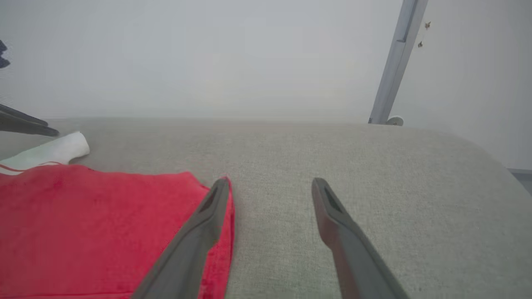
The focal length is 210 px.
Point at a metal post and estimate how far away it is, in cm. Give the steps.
Position in the image: (395, 62)
Endpoints: (387, 58), (407, 64)
Size in pixels = √((407 - 387)² + (64 - 58)²) = 21 px
Actual size ≈ 5.0 cm
Distance = focal length × actual size / size in pixels = 210 × 5.0 / 21 = 50.0 cm
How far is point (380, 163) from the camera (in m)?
0.280
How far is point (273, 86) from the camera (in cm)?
52.2
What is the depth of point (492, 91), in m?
0.485
